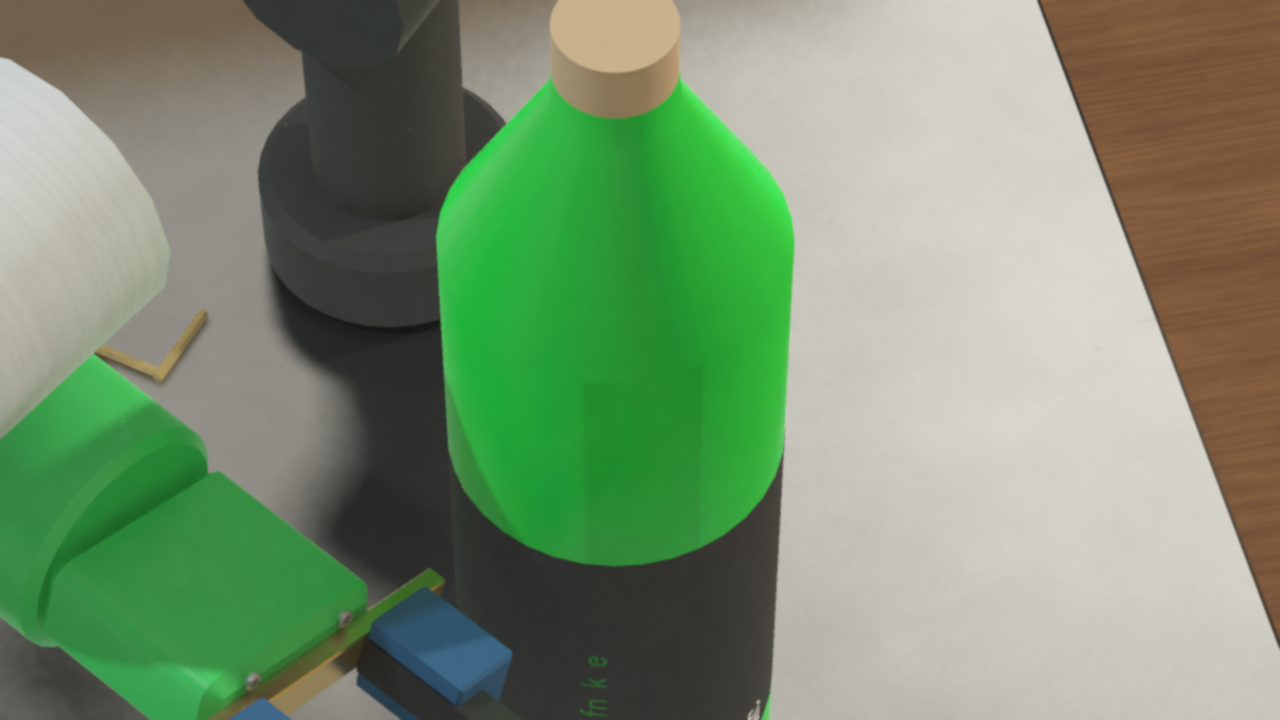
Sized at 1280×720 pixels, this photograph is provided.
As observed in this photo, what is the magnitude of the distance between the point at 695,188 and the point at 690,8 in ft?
1.33

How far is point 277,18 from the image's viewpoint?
1.19m

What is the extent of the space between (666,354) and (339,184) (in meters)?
0.30

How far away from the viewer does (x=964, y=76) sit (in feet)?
4.41

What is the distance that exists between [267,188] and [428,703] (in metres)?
0.30

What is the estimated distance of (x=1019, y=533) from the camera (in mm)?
1232

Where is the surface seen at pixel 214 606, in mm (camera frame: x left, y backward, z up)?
(105, -1003, -61)

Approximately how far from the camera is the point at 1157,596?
121.8 centimetres

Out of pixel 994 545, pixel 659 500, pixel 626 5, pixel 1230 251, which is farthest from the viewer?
pixel 1230 251

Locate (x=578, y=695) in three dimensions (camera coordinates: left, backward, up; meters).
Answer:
(0.016, -1.086, -0.089)

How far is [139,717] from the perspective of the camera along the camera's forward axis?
1191mm

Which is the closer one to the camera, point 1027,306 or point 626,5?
point 626,5

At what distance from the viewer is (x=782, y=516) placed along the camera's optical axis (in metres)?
1.24

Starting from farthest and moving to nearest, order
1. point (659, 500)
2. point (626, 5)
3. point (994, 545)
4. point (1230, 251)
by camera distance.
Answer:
point (1230, 251) > point (994, 545) > point (659, 500) > point (626, 5)

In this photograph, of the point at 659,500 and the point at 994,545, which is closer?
the point at 659,500

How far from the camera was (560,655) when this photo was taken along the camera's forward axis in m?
1.07

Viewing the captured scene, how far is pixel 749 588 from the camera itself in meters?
1.08

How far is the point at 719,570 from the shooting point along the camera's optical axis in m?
1.05

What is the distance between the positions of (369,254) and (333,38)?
3.73 inches

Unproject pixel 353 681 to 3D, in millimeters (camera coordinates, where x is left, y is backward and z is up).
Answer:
(84, -1199, -94)

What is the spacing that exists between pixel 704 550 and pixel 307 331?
0.890 feet

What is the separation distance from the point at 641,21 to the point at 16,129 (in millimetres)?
149

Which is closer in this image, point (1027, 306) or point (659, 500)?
point (659, 500)
